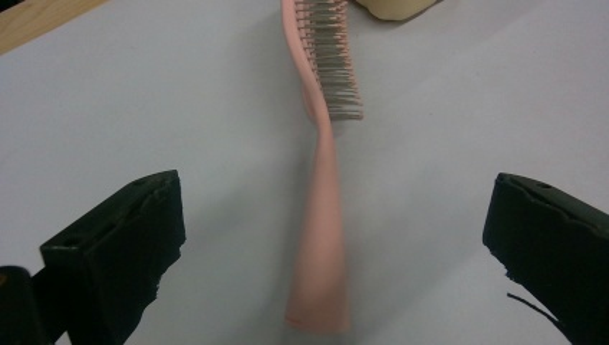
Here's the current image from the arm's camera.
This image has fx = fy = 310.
From the viewpoint of this photo, the point at (x=203, y=104) is 21.7 centimeters away.
The point at (x=58, y=168) sits 20.8 centimeters from the camera.
The distance from the point at (x=262, y=78) to the point at (x=58, y=168) is 15.0 centimeters.
